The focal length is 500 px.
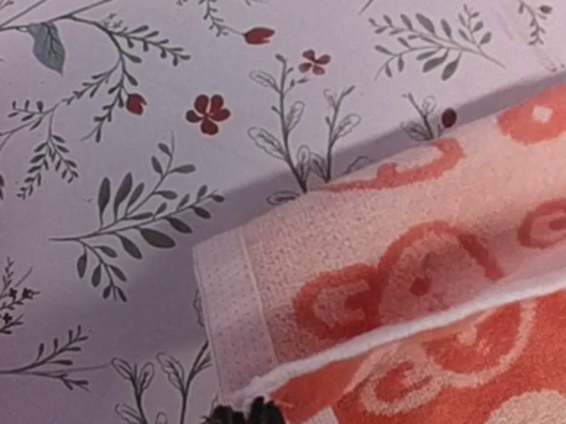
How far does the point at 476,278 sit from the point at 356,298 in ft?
0.13

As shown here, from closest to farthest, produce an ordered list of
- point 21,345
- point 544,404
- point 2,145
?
point 544,404
point 21,345
point 2,145

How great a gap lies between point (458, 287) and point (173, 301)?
0.09m

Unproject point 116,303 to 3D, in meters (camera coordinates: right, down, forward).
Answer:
(-0.059, 0.033, 0.169)

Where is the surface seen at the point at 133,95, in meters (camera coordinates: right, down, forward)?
(-0.060, -0.047, 0.191)

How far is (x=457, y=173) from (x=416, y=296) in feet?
0.14

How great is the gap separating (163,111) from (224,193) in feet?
0.14

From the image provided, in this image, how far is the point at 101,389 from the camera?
16.1 cm

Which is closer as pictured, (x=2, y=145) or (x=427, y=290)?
(x=427, y=290)

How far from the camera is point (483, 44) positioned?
0.600 feet

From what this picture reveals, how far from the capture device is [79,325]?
16.8cm

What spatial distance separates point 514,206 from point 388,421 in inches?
3.12

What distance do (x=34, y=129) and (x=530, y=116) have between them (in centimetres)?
19.4

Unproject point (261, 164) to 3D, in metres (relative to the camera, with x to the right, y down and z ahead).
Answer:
(-0.008, -0.017, 0.178)

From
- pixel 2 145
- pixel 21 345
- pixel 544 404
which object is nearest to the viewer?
pixel 544 404

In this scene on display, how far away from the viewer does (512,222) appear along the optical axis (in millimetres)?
152

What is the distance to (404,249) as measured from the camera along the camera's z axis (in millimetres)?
148

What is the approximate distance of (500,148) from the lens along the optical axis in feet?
0.51

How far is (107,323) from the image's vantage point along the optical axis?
16.7 cm

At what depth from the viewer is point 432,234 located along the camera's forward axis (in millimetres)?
150

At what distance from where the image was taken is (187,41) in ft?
0.64

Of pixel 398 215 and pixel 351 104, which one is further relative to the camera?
pixel 351 104
